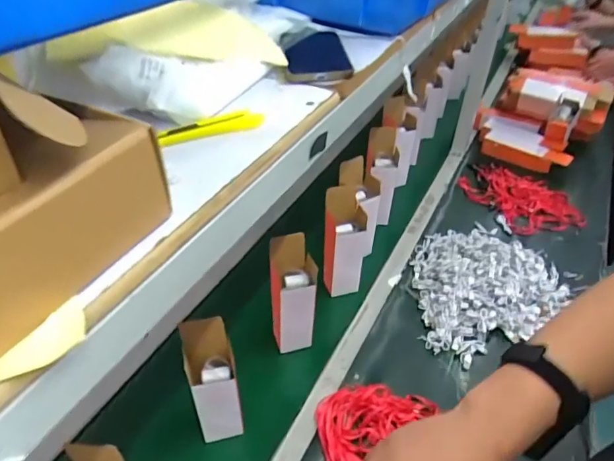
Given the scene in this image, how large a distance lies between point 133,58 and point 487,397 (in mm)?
457

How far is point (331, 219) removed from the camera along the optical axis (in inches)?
34.42

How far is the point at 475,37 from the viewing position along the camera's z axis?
1340 mm

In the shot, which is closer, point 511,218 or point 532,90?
point 511,218

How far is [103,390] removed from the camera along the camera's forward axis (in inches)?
38.11

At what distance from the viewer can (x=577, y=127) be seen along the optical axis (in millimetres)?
1212

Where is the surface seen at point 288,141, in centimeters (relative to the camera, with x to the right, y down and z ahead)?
(-1.7, -8.0, 41.2)

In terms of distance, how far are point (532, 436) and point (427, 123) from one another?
1.02 m

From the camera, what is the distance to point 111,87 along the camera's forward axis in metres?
0.43

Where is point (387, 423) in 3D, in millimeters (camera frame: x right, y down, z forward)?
(130, 313, 745)

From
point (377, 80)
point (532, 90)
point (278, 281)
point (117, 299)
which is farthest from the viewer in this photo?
point (532, 90)

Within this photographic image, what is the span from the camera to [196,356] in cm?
64.9

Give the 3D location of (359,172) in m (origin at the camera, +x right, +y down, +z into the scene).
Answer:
(0.107, -0.119, 0.938)

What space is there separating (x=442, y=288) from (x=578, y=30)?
42.43 inches

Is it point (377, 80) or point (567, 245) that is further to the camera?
point (567, 245)

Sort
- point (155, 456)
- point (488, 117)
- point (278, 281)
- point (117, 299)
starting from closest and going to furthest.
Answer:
point (117, 299), point (278, 281), point (155, 456), point (488, 117)

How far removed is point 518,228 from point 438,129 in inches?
18.96

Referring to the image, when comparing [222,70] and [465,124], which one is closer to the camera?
[222,70]

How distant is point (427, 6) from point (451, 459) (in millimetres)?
525

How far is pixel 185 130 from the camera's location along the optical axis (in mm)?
416

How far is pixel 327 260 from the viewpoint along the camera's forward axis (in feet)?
3.08

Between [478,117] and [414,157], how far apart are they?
233 mm

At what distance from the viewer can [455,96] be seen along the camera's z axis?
1.40m
